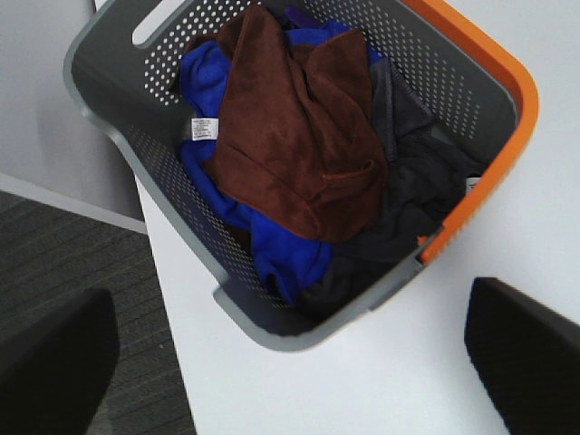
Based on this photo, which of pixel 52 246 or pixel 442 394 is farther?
pixel 52 246

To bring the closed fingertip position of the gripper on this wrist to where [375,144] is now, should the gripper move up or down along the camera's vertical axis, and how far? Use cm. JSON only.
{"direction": "up", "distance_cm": 8.3}

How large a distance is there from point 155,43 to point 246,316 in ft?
1.09

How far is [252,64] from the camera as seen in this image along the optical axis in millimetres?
500

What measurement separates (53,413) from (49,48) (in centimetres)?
60.0

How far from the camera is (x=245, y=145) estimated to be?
1.582 ft

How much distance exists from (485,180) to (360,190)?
0.15 meters

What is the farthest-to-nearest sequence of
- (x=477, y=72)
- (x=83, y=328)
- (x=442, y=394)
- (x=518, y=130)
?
(x=442, y=394) → (x=477, y=72) → (x=518, y=130) → (x=83, y=328)

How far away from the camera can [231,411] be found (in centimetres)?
49.2

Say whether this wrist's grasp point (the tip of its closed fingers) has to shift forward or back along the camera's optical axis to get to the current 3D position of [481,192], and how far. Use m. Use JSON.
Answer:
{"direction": "forward", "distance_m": 0.165}

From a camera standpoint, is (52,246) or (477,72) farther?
(52,246)

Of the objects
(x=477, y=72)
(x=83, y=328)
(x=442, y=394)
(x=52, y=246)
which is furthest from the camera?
(x=52, y=246)

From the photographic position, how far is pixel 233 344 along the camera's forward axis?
0.51m

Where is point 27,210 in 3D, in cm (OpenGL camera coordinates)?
(-93.2, -4.7, -161.5)

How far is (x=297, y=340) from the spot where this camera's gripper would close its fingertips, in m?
0.19

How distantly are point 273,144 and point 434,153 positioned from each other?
0.544 ft

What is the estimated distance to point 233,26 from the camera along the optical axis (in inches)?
19.83

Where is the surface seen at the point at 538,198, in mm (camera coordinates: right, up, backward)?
(252, -1, -454)

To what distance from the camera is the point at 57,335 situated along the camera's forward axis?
92 mm

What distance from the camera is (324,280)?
1.404 feet

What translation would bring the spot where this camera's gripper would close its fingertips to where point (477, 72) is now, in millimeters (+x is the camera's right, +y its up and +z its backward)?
(142, 126, -218)

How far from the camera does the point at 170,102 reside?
1.836ft

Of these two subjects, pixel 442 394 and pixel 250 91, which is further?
pixel 250 91

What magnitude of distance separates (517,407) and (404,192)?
1.085 feet

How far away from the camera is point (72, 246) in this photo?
4.965 ft

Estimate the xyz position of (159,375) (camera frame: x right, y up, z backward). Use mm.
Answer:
(-370, -514, -1300)

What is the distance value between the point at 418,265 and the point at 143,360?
4.063 feet
